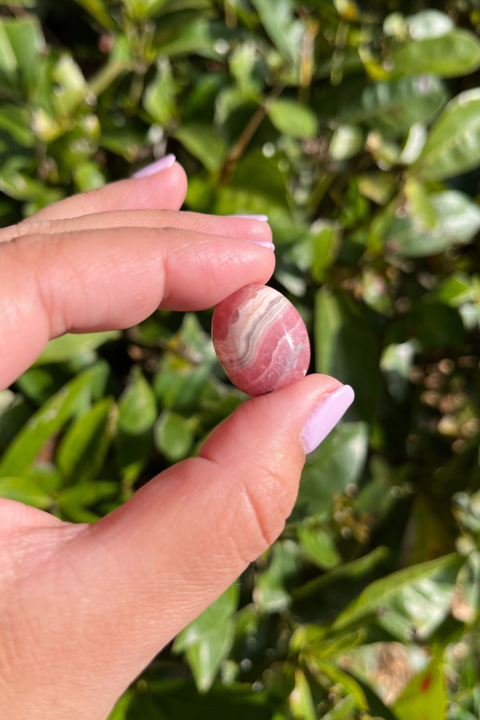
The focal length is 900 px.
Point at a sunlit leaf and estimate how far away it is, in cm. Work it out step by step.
Position in the image: (407, 598)
Edge pixels: (334, 627), (455, 580)
Size in the image = sqrt((455 - 334)**2 + (627 - 580)**2) = 130 px
Physical size ~ 5.0 cm
Depth = focal length * physical size / size in the image = 900 * 5.0 / 130 = 34.6 cm
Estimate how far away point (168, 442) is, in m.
0.321
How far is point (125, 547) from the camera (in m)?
0.247
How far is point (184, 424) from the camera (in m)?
0.331
